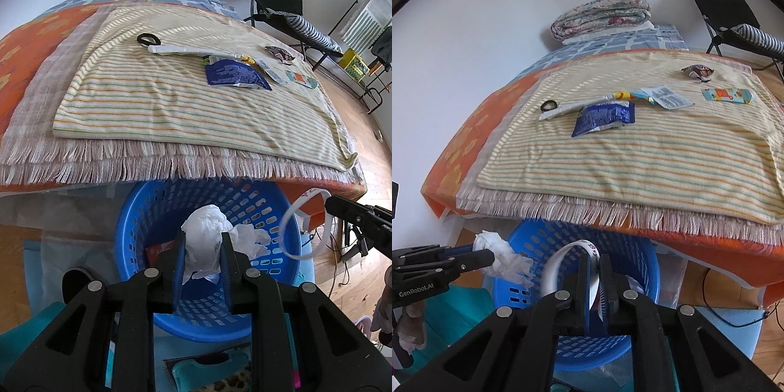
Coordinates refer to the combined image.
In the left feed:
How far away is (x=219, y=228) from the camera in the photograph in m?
0.117

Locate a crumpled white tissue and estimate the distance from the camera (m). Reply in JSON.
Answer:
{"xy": [204, 229], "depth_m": 0.110}

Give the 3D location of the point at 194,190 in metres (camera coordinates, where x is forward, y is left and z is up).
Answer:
(0.352, 0.003, 0.010)

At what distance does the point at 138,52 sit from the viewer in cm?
20.2

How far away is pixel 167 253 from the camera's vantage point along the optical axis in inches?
3.82

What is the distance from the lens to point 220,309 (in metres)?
0.271

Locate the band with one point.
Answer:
(305, 256)

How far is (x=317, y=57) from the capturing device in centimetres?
134.1

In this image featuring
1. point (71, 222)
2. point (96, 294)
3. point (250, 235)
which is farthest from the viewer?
point (71, 222)

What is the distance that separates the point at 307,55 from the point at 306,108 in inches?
81.46

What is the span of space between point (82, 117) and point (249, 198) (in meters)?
0.281

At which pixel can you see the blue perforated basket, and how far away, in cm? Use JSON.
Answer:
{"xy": [129, 217], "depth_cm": 20.7}

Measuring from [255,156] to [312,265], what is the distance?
1.830ft

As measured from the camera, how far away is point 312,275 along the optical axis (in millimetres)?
514

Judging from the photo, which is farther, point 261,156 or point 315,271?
point 315,271

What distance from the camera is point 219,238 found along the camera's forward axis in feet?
0.372

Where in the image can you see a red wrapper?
(159, 250)

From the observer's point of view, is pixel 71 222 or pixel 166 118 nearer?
pixel 166 118

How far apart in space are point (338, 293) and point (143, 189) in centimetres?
84.9

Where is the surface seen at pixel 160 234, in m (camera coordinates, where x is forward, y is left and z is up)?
(0.427, 0.085, -0.090)

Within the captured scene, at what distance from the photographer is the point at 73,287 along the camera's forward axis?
0.317 m
